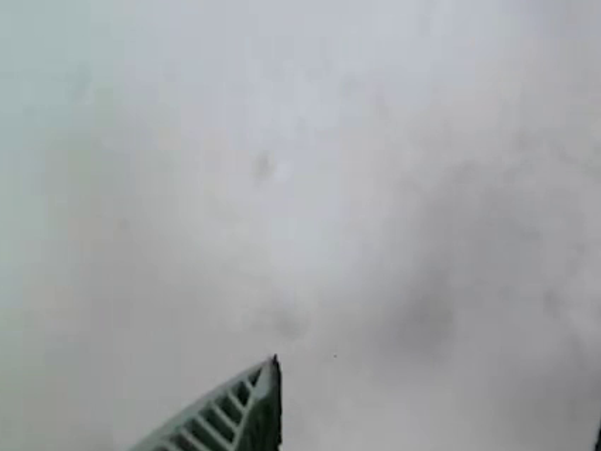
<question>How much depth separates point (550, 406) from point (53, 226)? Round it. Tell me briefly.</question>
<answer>It's 0.03 metres deeper.</answer>
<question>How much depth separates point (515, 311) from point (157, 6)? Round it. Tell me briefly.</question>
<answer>It's 0.04 metres deeper.</answer>
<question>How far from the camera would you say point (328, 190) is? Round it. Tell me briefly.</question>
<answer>Somewhere near 0.18 metres.</answer>
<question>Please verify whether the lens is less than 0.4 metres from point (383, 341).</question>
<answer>yep</answer>
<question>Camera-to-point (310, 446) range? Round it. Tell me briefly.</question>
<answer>I'd estimate 0.16 metres.</answer>
